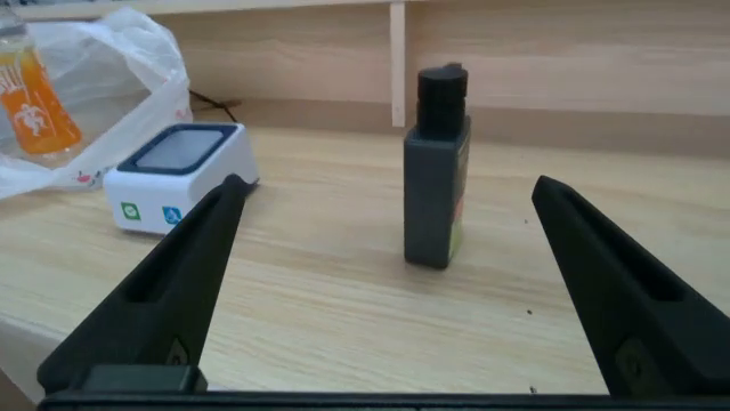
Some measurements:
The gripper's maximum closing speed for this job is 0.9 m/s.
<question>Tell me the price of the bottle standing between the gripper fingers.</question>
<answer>I can't tell its price from the photo.</answer>
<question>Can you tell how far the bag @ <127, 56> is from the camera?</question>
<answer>0.476 metres or so.</answer>
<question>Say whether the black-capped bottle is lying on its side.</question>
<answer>No, it's upright.</answer>
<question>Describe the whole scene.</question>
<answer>A dark bottle with a black cap stands on a light wooden surface between two black gripper fingers. To the left are a white device with a dark-framed top panel and a white plastic bag with an orange-labelled bottle. A pale wooden panel runs along the back.</answer>
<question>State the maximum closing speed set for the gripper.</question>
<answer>The maximum closing speed is 0.9 m/s.</answer>
